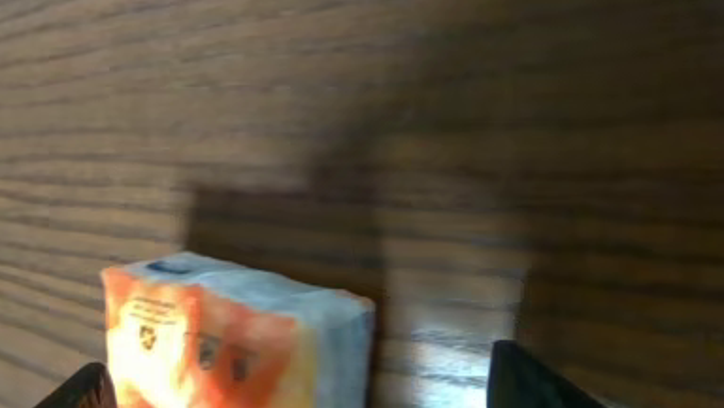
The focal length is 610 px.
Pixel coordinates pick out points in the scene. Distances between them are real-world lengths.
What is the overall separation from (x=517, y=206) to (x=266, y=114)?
0.052 m

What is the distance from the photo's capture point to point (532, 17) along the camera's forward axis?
0.325 feet

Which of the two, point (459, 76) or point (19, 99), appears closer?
point (459, 76)

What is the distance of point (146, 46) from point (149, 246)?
0.156ft

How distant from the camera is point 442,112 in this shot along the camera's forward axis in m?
0.108

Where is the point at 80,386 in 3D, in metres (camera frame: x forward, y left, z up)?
(0.077, 0.037, -0.024)

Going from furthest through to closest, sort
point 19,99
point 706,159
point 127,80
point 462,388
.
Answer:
point 19,99
point 127,80
point 462,388
point 706,159

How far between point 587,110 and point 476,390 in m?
0.051

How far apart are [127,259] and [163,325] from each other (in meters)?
0.049

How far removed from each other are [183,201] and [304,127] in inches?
1.46

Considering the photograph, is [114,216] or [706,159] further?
[114,216]

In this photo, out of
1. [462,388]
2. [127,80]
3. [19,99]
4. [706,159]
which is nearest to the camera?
[706,159]

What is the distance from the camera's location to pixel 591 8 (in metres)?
0.095

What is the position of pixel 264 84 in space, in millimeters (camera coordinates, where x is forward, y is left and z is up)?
(123, 20, 25)

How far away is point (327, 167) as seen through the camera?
0.391 ft

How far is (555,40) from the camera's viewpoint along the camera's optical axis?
0.322 ft

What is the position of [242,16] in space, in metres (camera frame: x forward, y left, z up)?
(0.123, 0.025, 0.039)

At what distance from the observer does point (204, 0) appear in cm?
12.7

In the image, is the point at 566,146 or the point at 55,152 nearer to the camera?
the point at 566,146

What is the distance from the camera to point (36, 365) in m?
0.172

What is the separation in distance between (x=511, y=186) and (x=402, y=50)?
3.0cm

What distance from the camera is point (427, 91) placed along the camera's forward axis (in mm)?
108

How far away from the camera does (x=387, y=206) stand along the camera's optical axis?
0.115m
